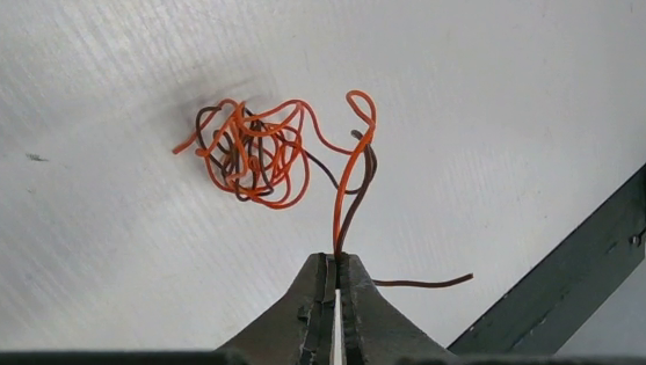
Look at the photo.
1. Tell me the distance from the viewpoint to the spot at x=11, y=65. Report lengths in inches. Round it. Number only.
7
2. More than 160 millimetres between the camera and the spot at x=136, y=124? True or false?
True
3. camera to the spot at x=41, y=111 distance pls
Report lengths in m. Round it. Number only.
0.20
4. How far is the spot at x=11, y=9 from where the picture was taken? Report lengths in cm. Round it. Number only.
19
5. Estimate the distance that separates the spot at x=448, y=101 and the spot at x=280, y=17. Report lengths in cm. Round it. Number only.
13
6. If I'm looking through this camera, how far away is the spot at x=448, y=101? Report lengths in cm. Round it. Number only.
32
